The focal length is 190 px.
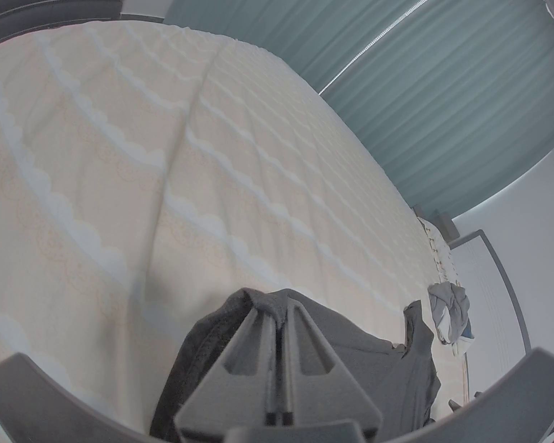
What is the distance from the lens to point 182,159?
0.16m

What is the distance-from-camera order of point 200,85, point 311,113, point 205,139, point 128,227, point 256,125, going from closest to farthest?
point 128,227 < point 205,139 < point 200,85 < point 256,125 < point 311,113

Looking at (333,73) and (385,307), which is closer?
(385,307)

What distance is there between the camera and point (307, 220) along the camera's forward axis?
24.9 centimetres

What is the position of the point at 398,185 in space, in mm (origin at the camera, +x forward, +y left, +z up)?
(1445, -1074, 306)

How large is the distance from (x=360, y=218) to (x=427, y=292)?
48.7 cm

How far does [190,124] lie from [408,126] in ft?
5.18

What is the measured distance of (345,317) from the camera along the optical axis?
203mm

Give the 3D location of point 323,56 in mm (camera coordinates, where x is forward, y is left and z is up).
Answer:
(999, -333, 1157)

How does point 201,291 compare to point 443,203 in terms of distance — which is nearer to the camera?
point 201,291

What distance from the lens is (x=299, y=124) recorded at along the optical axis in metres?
0.41

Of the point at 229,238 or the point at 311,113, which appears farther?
the point at 311,113

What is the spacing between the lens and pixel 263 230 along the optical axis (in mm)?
190

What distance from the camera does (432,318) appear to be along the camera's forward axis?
48.1 cm

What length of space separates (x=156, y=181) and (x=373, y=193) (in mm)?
616

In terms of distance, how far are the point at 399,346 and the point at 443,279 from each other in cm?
95.6

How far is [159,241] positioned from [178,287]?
0.04 metres

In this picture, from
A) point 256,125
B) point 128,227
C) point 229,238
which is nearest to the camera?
point 128,227

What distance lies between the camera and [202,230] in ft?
0.47

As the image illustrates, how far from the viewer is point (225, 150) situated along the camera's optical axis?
0.678 ft

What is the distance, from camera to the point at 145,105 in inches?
6.03

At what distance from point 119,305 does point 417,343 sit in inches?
18.77

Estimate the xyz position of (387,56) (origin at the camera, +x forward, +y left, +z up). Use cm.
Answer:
(87.8, -77.4, 112.4)
